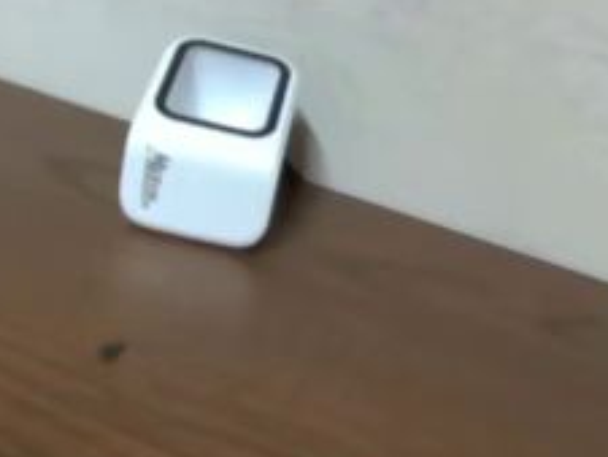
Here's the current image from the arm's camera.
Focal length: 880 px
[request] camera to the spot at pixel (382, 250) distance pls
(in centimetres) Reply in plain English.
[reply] The spot at pixel (382, 250) appears at a camera distance of 55.4 centimeters.
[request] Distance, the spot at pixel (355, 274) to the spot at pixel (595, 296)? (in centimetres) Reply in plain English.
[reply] The spot at pixel (595, 296) lies at a distance from the spot at pixel (355, 274) of about 16.5 centimeters.
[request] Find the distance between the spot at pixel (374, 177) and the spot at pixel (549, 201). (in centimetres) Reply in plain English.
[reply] The distance separating the spot at pixel (374, 177) and the spot at pixel (549, 201) is roughly 12.0 centimeters.
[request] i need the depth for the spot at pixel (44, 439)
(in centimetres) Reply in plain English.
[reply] Measured from the camera, the spot at pixel (44, 439) is 34.5 centimeters away.
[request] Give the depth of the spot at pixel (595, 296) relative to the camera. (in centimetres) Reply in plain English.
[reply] The spot at pixel (595, 296) sits 55.8 centimeters from the camera.
